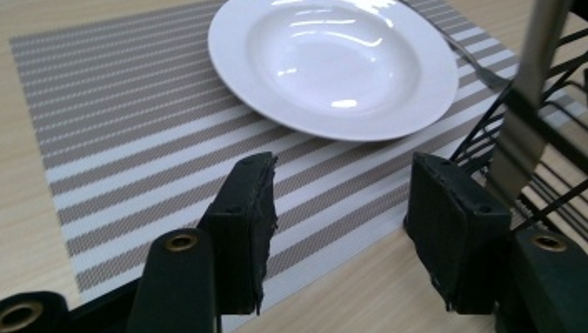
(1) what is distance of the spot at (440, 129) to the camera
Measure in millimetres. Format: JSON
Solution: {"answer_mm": 308}
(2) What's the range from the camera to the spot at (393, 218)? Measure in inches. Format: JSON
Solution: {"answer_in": 9.9}
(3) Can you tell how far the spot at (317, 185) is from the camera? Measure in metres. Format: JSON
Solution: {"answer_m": 0.261}
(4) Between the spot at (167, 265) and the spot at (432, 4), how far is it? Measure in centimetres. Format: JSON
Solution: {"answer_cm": 46.7}
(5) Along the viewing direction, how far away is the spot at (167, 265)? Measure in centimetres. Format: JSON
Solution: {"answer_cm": 6.6}
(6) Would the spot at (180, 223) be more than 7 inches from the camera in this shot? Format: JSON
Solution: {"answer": true}
